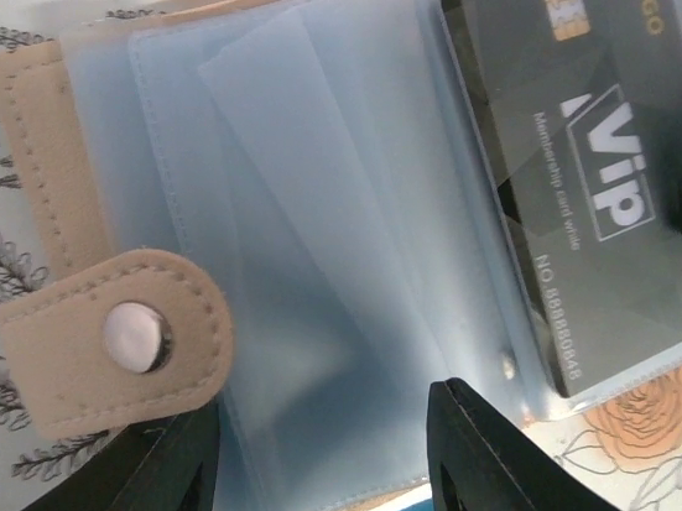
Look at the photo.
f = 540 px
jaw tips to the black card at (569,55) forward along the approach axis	0.04 m
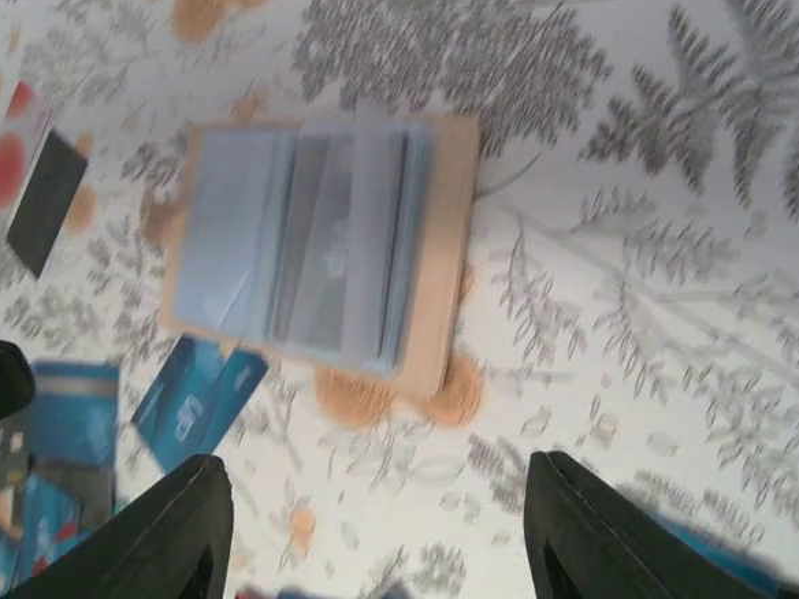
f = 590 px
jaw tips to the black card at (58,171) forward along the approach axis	0.29 m
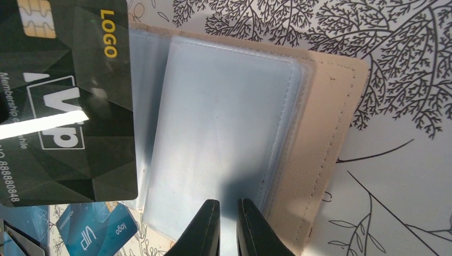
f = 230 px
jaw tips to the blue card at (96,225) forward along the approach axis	0.04 m
